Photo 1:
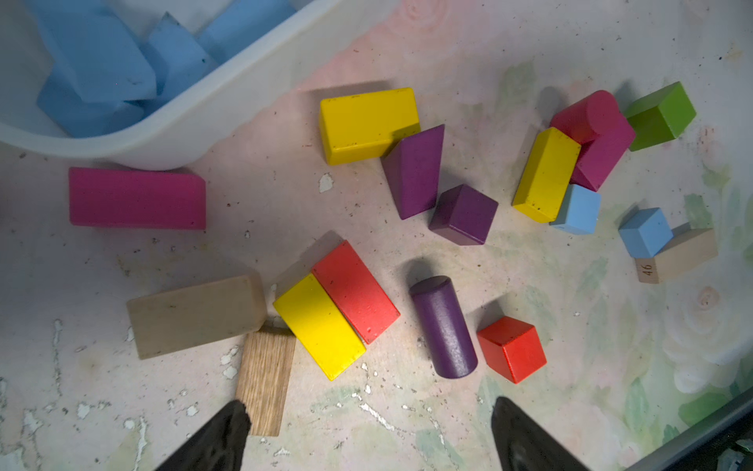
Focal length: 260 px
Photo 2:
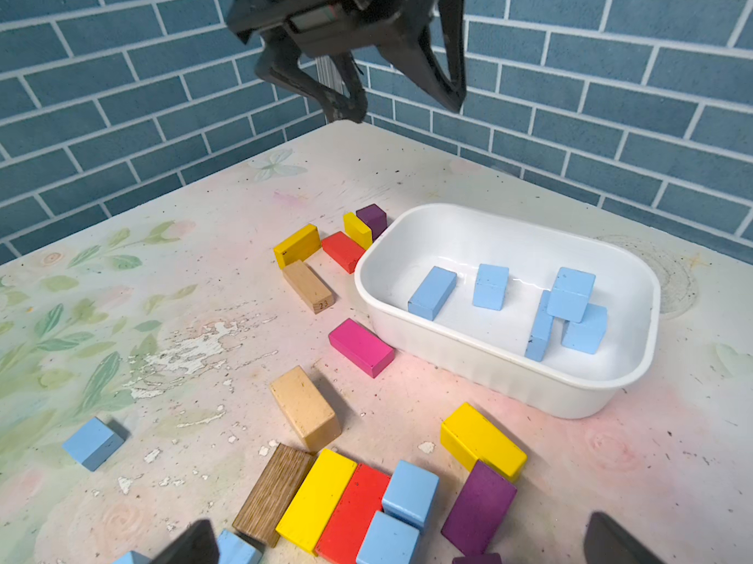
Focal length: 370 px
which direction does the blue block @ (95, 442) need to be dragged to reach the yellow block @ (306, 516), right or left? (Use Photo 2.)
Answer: right
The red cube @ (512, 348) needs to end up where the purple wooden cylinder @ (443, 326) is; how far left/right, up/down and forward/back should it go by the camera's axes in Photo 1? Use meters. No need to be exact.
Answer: 0.05 meters to the left, then 0.02 meters up, then 0.01 meters back
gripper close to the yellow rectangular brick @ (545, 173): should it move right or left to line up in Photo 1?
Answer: right
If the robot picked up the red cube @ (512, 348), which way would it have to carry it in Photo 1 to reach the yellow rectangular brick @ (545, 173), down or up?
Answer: up
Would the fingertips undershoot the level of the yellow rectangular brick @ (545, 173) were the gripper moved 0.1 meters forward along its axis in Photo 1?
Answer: yes
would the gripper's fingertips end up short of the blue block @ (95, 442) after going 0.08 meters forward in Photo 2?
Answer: yes
